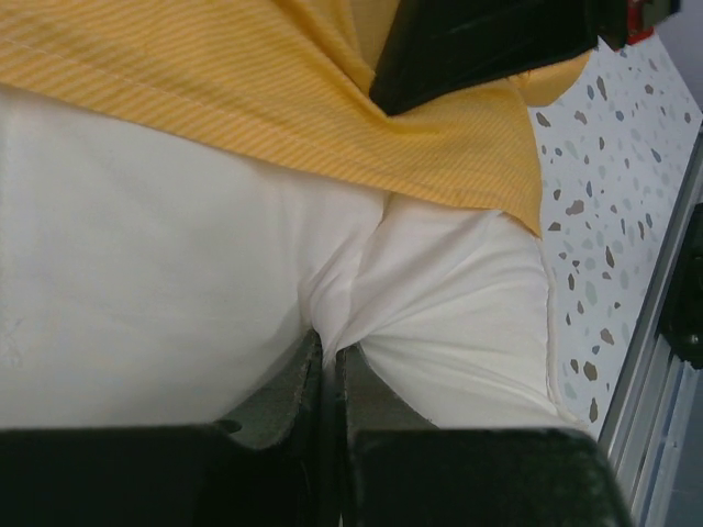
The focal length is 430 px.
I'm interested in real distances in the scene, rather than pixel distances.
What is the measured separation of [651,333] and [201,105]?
17.35 inches

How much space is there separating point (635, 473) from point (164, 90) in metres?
0.428

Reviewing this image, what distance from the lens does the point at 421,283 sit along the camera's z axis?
146 millimetres

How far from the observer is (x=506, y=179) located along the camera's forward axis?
174 mm

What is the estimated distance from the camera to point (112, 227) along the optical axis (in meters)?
0.117

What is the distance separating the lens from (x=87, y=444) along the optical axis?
0.033 m

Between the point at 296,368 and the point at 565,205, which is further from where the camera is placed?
the point at 565,205

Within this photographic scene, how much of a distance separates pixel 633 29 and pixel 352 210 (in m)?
0.104

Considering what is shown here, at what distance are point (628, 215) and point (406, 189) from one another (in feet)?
1.204

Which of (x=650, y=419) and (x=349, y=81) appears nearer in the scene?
(x=349, y=81)

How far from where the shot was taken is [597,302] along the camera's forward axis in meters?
0.368

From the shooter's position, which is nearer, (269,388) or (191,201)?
(269,388)

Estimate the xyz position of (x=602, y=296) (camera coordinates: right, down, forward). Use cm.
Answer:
(21.4, 2.6, 37.3)

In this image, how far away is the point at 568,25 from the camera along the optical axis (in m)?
0.142

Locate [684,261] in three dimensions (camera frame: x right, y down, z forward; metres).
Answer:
(0.348, -0.006, 0.451)

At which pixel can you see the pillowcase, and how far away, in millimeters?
(276, 99), 147 millimeters

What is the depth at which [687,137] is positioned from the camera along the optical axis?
52.7 cm

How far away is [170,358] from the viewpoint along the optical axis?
118 mm
